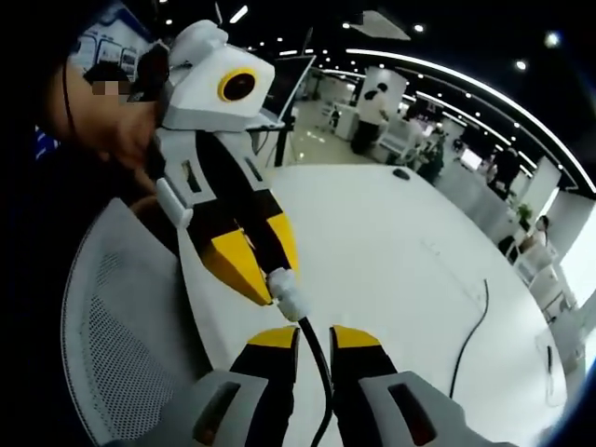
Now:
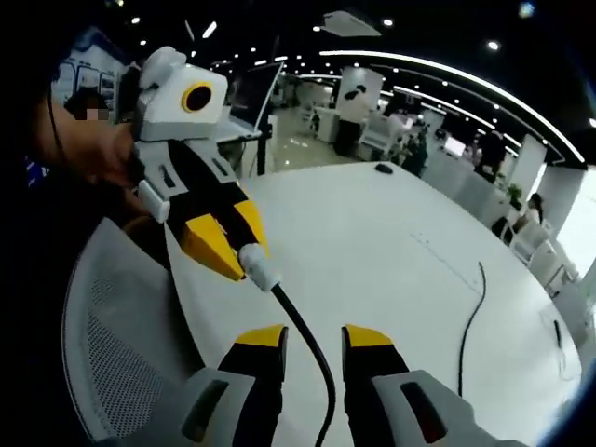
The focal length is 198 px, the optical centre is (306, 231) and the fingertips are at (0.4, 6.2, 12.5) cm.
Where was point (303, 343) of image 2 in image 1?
[308, 346]
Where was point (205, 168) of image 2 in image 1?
[237, 169]
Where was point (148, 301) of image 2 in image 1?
[154, 287]
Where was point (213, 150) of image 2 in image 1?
[247, 147]
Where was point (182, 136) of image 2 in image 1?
[213, 127]
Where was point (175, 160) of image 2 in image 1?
[203, 157]
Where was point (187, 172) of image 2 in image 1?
[216, 174]
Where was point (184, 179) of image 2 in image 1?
[212, 182]
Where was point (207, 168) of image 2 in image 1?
[239, 169]
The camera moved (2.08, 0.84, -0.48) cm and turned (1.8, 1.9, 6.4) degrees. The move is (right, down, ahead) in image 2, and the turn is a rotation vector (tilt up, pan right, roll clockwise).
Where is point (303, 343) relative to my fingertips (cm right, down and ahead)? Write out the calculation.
Match in image 1: (308, 346)
Lens distortion: too large to triangulate
Depth by eye ~ 25.5 cm
Right of the camera ~ -0.5 cm
Down from the camera ~ 16.2 cm
From the fingertips = (right, down, depth) - fingertips = (-0.5, 16.2, 25.5) - (0.4, 6.2, 12.5) = (-0.9, 10.0, 13.0) cm
Between the fingers? no
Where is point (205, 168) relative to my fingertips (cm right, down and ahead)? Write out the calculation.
Match in image 1: (237, 169)
Lens distortion: too large to triangulate
Depth by eye ~ 14.4 cm
Right of the camera ~ -8.5 cm
Down from the camera ~ -5.3 cm
From the fingertips = (right, down, depth) - fingertips = (-8.5, -5.3, 14.4) - (0.4, 6.2, 12.5) = (-8.9, -11.5, 1.9) cm
Between the fingers? no
